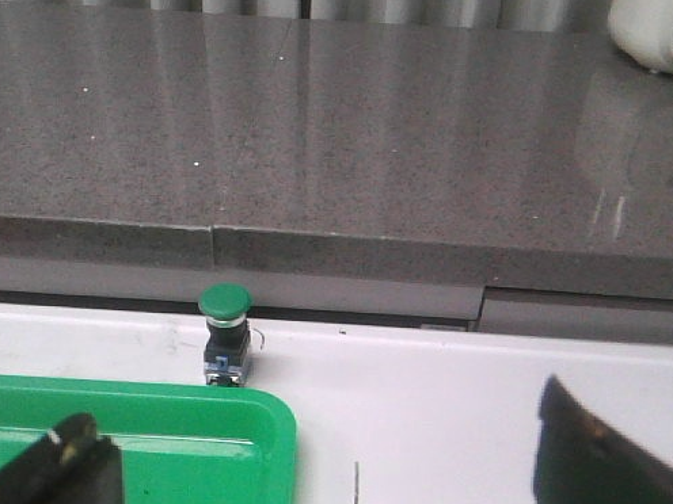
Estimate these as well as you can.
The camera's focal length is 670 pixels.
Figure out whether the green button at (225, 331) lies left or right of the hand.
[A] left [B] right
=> A
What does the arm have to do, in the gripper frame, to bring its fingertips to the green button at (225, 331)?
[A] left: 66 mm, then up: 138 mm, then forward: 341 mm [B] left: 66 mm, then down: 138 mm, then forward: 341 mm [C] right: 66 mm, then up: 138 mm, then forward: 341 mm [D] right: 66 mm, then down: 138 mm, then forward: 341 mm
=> B
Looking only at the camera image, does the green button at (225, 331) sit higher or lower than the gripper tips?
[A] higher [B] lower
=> A
